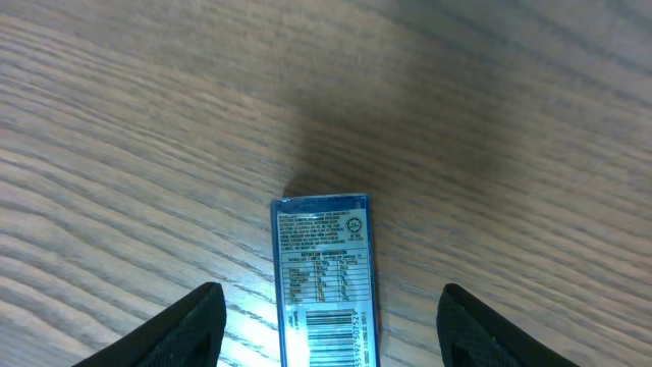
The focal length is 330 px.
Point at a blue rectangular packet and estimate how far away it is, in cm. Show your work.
Position in the image: (320, 223)
Endpoints: (276, 285), (373, 279)
Size in pixels = √((373 - 276)² + (285 - 279)²) = 97 px
Real size ≈ 3.7 cm
Depth = focal length × real size / size in pixels = 330 × 3.7 / 97 = 12.6 cm
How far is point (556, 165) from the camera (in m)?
0.145
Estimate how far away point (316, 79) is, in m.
0.152
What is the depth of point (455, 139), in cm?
14.7
